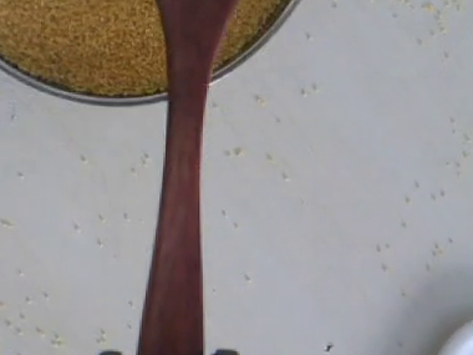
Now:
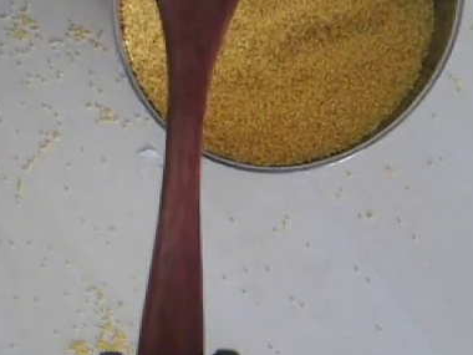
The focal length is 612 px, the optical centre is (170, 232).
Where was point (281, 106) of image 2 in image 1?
[127, 21]
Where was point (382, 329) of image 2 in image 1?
[252, 279]
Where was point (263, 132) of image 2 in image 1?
[105, 53]
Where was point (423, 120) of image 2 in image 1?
[298, 41]
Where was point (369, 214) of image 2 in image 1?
[237, 151]
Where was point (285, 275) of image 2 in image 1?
[146, 223]
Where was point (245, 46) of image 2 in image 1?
out of view
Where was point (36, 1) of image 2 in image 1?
out of view
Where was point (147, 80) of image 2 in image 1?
out of view
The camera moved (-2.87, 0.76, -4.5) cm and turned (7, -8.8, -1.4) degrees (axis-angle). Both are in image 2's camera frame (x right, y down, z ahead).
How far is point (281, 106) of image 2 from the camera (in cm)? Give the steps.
Match in image 1: (127, 21)
Lens distortion: small
With the camera's turn undone = (127, 21) rotated by (-7, 8.8, 1.4) degrees = (225, 102)
Parallax in x = 225 − 281 = -56 px
Pixels from centre = 225 − 170 = 55 px
Depth = (focal length × move right − pixels from centre × move ahead) / parallax = (612 × (-2.87) − 55 × (-4.5)) / (-56) = (-1756.44 − (-247.5)) / (-56) = -1508.94 / (-56) = 26.9 cm
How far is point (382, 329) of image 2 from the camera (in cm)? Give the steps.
Match in image 1: (252, 279)
Lens distortion: small
With the camera's turn undone = (252, 279) rotated by (-7, 8.8, 1.4) degrees = (351, 362)
Parallax in y = 362 − 329 = 33 px
Pixels from centre = 362 − 232 = 130 px
Depth = (focal length × move down − pixels from centre × move ahead) / parallax = (612 × 0.76 − 130 × (-4.5)) / 33 = (465.12 − (-585)) / 33 = 1050.12 / 33 = 31.8 cm
